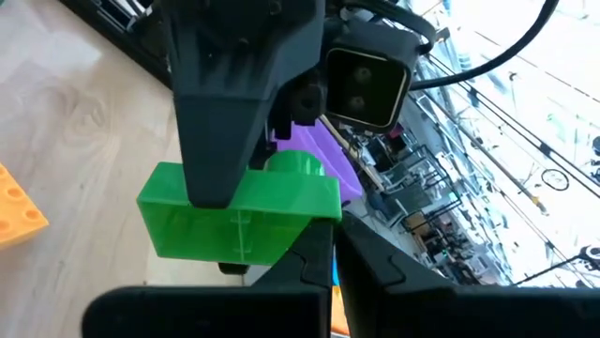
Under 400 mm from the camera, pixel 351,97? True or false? true
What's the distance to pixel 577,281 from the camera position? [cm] 355.0 cm, roughly.
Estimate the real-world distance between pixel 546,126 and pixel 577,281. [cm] 186.2 cm or so.
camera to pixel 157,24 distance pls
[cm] Around 38.7 cm.
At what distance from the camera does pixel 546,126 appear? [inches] Roughly 141.4 in.
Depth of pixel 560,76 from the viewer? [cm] That's 329.1 cm.
